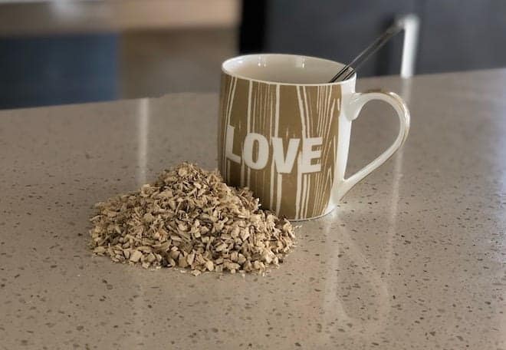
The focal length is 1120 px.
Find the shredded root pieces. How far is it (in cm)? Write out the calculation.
Pixel: (191, 226)
Edge pixels: (91, 218), (294, 235)
Size in pixels = √((294 - 91)² + (235 - 218)²) = 204 px
Physical size ≈ 12.3 cm
Distance = focal length × physical size / size in pixels = 1120 × 12.3 / 204 = 67.5 cm
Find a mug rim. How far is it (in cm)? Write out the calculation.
Pixel: (280, 82)
Edge pixels: (221, 65), (355, 76)
Size in pixels = √((355 - 221)² + (76 - 65)²) = 134 px
Physical size ≈ 8.6 cm
Distance = focal length × physical size / size in pixels = 1120 × 8.6 / 134 = 71.9 cm
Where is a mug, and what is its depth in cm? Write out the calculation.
Pixel: (293, 130)
Edge pixels: (222, 78), (360, 179)
Size in pixels = √((360 - 222)² + (179 - 78)²) = 171 px
Physical size ≈ 10.9 cm
Distance = focal length × physical size / size in pixels = 1120 × 10.9 / 171 = 71.4 cm
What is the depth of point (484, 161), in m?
0.877
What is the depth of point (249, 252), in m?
0.673
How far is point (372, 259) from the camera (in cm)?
69.4
